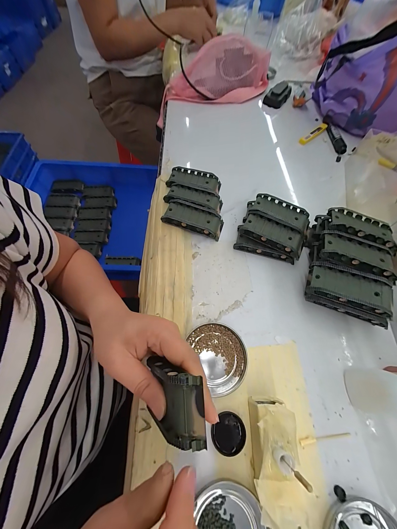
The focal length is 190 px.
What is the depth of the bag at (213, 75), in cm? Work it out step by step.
Opposite edges: (164, 90), (270, 56)
Physical size ≈ 28.5 cm
Size in pixels = √((270 - 164)² + (90 - 56)²) = 111 px
Distance = focal length × physical size / size in pixels = 190 × 28.5 / 111 = 48.8 cm
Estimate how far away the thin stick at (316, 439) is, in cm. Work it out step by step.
Opposite edges: (300, 444), (349, 432)
Physical size ≈ 5.5 cm
Size in pixels = √((349 - 300)² + (444 - 432)²) = 50 px
Distance = focal length × physical size / size in pixels = 190 × 5.5 / 50 = 20.9 cm
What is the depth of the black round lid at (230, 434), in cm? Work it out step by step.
Opposite edges: (228, 411), (228, 456)
Physical size ≈ 4.8 cm
Size in pixels = 456 - 411 = 45 px
Distance = focal length × physical size / size in pixels = 190 × 4.8 / 45 = 20.3 cm
